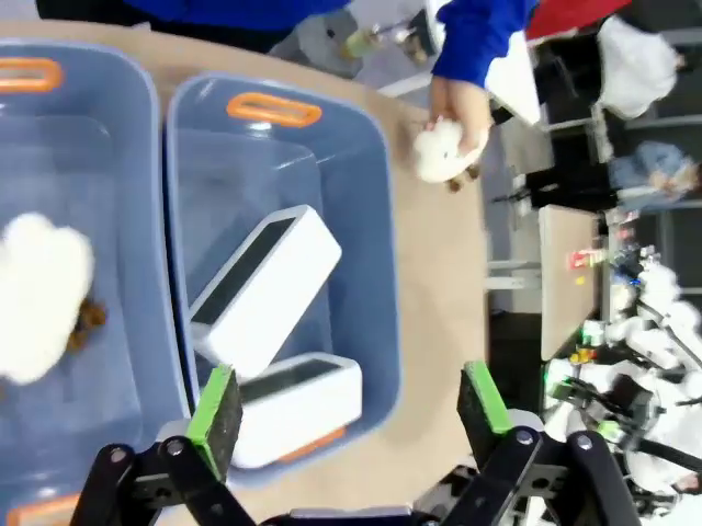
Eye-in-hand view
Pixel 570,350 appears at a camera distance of 165.6 centimeters.
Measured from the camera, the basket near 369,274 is 36.9 centimeters away.
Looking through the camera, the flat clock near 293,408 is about 28.0 centimeters away.
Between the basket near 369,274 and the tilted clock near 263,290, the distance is 12.9 centimeters.
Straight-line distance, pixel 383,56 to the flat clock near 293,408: 193.3 centimeters.
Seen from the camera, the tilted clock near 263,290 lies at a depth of 26.5 centimeters.
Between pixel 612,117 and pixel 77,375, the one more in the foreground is pixel 77,375.
